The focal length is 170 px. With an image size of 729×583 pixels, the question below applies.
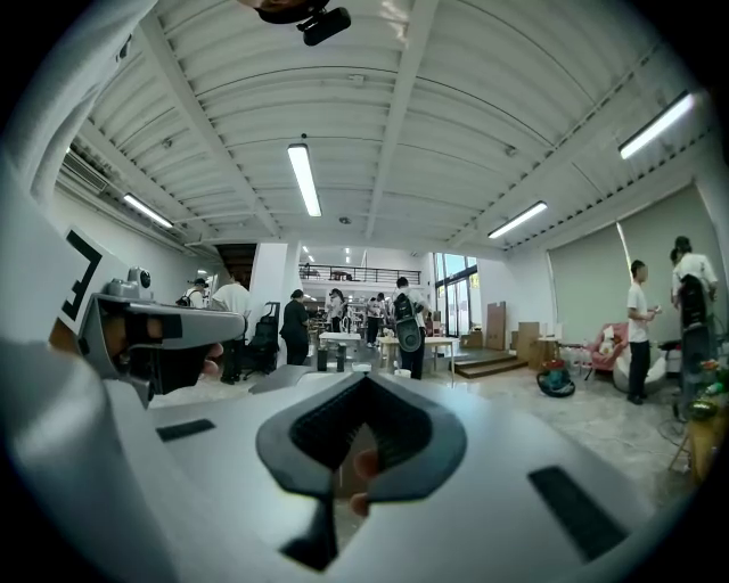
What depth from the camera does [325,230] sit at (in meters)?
3.20

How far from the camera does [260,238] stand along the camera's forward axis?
3030 millimetres

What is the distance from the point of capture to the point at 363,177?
188.7cm

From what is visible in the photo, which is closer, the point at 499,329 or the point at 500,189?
the point at 500,189

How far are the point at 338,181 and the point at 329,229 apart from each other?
4.254 feet

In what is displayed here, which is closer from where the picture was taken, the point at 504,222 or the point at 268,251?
the point at 504,222

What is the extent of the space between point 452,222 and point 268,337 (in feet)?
12.53

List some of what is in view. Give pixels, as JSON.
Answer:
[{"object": "cup", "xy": [401, 374]}]

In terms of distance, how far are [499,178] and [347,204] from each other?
82.95 inches

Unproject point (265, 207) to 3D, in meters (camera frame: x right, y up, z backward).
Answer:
(-1.642, 1.344, -2.413)

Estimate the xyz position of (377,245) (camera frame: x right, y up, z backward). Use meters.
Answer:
(0.212, 0.879, -3.300)

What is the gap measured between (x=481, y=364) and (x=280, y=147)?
456.9 centimetres

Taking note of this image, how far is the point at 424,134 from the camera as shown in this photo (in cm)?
126.0

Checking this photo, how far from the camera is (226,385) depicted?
184.8 centimetres

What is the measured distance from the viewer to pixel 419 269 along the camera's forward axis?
17.287 ft

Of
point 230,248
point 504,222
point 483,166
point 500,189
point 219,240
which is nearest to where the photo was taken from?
point 483,166

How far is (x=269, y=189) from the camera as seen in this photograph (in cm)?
201.1

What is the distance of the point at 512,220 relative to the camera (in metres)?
1.91
